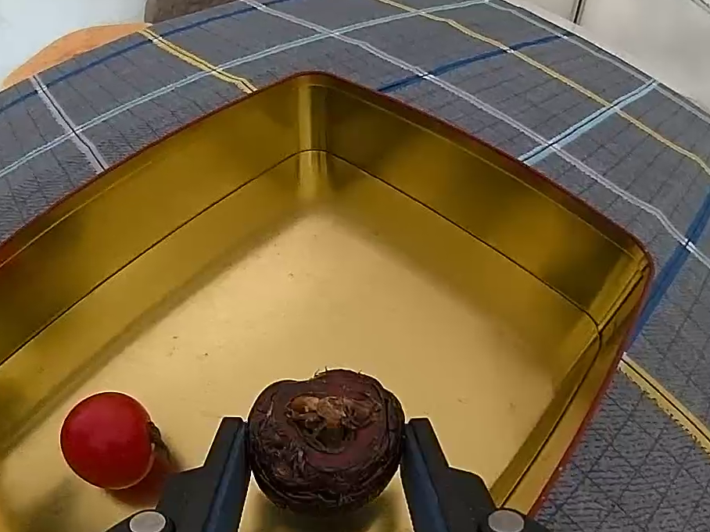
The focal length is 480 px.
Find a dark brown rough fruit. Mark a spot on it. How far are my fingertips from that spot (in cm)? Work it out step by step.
Where the fingertips would meet: pixel (325, 440), depth ~ 12.9 cm
Dark brown rough fruit: pixel (325, 439), depth ~ 10.4 cm
Ahead = object depth - fingertip depth = 10.4 - 12.9 = -2.5 cm
Right of the fingertips ~ 0.0 cm
Down from the fingertips ~ -0.7 cm
Straight-line distance = sqrt(ahead**2 + right**2 + down**2) = sqrt((-2.5)**2 + 0.0**2 + (-0.7)**2) = 2.6 cm
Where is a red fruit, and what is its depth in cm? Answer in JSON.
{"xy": [106, 439], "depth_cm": 12.8}
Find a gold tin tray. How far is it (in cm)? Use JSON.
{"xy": [296, 185], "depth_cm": 22.7}
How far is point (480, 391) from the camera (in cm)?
16.4
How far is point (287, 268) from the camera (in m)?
0.198
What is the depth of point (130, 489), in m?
0.143
